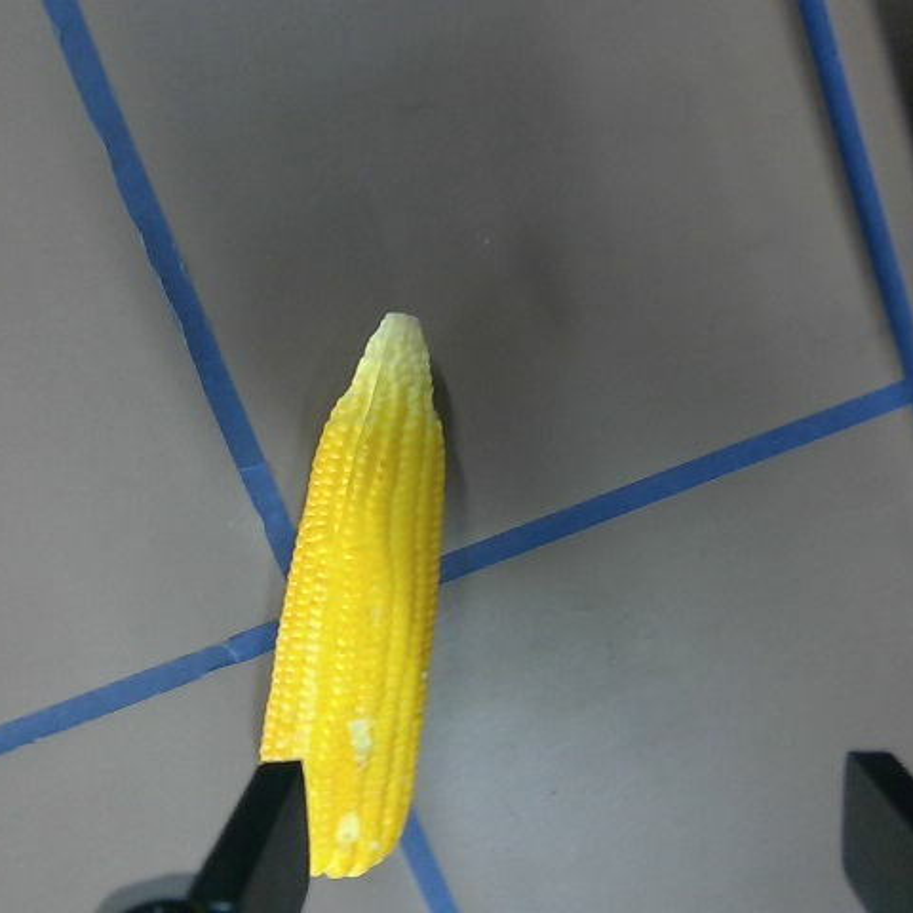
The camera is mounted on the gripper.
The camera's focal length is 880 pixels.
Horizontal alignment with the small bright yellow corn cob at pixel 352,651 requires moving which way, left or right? left
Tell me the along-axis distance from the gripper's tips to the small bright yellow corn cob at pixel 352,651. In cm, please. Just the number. 9.8
